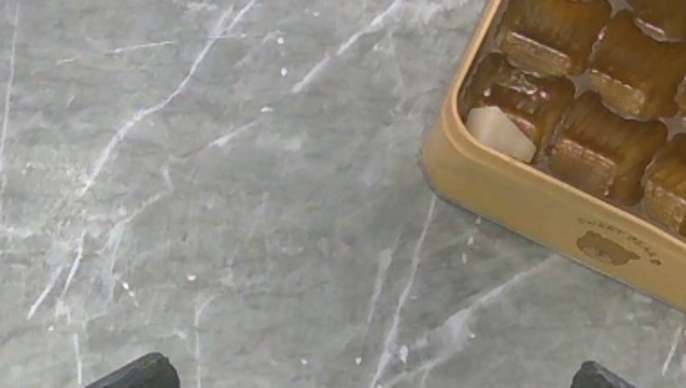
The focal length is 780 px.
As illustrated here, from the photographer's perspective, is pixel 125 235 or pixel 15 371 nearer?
pixel 15 371

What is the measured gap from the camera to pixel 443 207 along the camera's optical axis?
35.7 centimetres

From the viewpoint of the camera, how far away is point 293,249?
0.342m

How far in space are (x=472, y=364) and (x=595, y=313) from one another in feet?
0.212

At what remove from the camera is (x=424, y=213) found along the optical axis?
35.5cm

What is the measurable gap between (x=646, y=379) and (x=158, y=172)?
238mm

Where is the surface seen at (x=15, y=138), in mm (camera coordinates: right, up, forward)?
(-138, 23, 344)

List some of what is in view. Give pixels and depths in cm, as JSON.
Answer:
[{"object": "gold tin", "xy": [578, 212], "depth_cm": 31.8}]

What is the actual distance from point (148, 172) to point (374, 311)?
0.114 meters

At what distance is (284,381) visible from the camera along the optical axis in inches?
12.70

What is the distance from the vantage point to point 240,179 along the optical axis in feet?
1.149

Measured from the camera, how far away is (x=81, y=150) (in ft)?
1.135

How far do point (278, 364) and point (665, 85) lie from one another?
0.209m

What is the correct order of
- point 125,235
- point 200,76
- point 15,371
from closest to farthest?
1. point 15,371
2. point 125,235
3. point 200,76

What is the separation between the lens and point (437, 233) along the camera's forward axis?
35.3 centimetres

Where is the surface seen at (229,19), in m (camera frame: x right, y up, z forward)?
(-0.051, 0.080, 0.376)

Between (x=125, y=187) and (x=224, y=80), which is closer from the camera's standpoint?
(x=125, y=187)

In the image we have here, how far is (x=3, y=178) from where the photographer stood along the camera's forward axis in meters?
0.338
